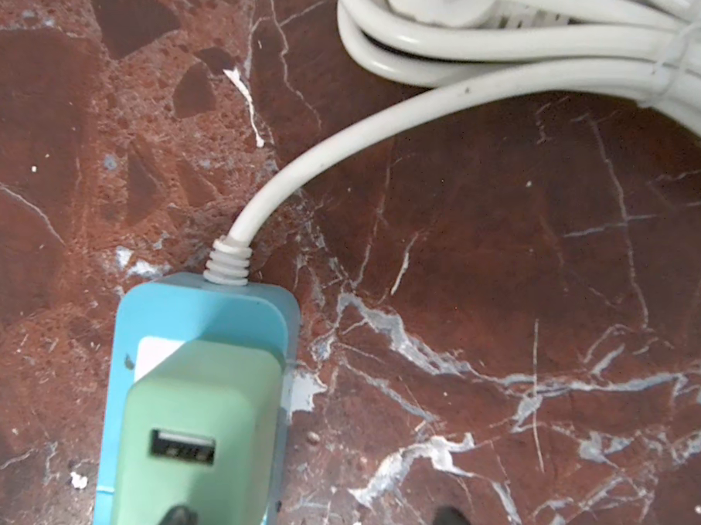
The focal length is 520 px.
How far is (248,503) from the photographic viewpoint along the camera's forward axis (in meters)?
0.103

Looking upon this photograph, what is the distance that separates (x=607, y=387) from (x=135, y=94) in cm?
17.9

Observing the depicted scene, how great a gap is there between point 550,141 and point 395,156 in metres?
0.050

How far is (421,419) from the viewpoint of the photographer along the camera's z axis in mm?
176

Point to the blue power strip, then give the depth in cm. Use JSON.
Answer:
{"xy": [147, 313], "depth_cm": 14.2}

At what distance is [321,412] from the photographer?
17.5cm

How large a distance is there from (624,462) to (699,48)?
11.7 centimetres

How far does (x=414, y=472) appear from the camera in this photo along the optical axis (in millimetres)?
176

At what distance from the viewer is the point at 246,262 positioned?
0.161 m

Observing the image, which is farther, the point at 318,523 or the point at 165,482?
the point at 318,523

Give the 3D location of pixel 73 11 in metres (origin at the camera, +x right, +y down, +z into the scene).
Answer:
(-0.096, -0.081, 0.169)

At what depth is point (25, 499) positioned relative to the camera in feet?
0.578

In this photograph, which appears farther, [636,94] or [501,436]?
[501,436]

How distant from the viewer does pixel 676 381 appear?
6.92 inches

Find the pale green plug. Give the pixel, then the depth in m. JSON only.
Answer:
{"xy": [197, 448], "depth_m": 0.099}

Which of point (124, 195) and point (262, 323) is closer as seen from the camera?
point (262, 323)

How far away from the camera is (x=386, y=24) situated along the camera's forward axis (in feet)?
0.473

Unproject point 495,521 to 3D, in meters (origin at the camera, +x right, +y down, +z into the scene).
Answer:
(0.045, 0.078, 0.177)

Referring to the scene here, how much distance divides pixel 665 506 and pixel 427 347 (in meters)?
0.087
